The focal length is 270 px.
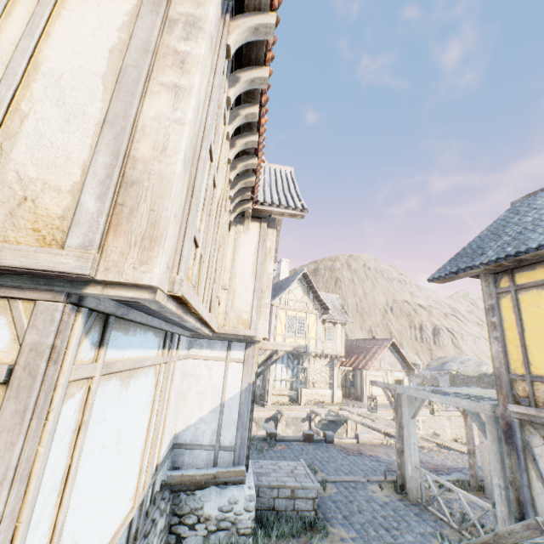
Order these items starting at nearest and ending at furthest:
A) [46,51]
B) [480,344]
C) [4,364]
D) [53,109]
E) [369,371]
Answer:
[4,364] < [53,109] < [46,51] < [369,371] < [480,344]

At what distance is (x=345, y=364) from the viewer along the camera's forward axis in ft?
93.4

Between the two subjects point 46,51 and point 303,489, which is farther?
point 303,489

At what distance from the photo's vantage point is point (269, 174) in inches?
349

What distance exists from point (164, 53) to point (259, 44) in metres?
1.49

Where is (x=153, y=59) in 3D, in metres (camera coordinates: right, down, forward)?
(-0.86, -1.55, 1.98)

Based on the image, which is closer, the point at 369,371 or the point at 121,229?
the point at 121,229

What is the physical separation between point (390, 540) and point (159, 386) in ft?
20.4

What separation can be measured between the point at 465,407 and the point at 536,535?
3.51m

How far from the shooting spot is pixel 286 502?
6.29m

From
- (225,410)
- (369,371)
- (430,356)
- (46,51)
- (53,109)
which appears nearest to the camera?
(53,109)

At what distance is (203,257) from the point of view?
8.96 ft

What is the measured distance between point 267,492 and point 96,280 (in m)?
6.99

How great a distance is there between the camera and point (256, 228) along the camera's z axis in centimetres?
671

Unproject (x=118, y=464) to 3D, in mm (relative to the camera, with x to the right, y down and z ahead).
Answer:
(-1570, 1970, 2783)

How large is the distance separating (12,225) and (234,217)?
15.6 ft

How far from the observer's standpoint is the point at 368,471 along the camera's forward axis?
9.53m

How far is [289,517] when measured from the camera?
612 cm

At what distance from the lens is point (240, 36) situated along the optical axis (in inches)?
105

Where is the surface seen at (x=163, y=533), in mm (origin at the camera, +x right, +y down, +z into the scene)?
(-1844, 4448, 4629)

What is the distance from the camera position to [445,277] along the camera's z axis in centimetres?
679

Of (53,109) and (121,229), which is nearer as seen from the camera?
(121,229)

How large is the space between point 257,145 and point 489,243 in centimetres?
619
